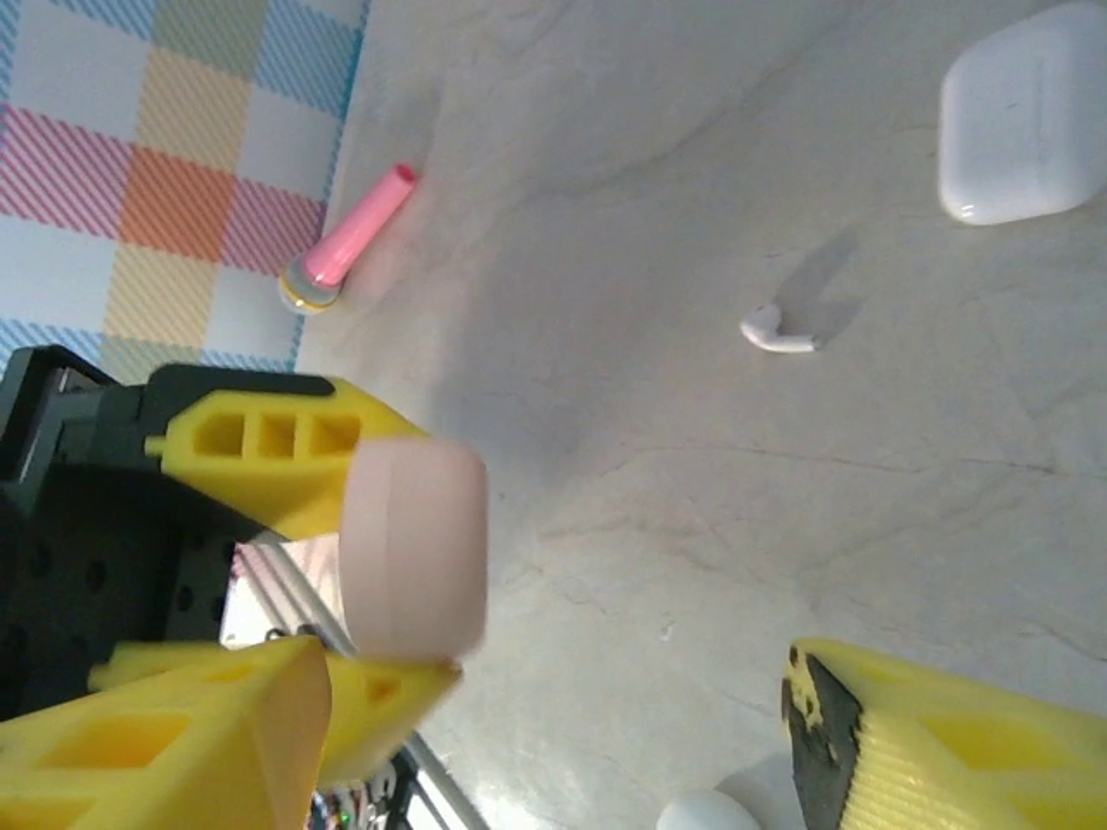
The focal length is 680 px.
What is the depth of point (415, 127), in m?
0.536
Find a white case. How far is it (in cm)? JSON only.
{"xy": [1024, 111], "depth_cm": 19.4}
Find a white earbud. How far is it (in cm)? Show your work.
Position in the image: (765, 334)
Edge pixels: (751, 312), (797, 352)
Size in the image = sqrt((797 - 751)^2 + (352 - 312)^2) = 61 px
True size: about 2.4 cm
Distance = focal length * true size / size in the image = 680 * 2.4 / 61 = 26.8 cm
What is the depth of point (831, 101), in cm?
26.4
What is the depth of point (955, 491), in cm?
21.7
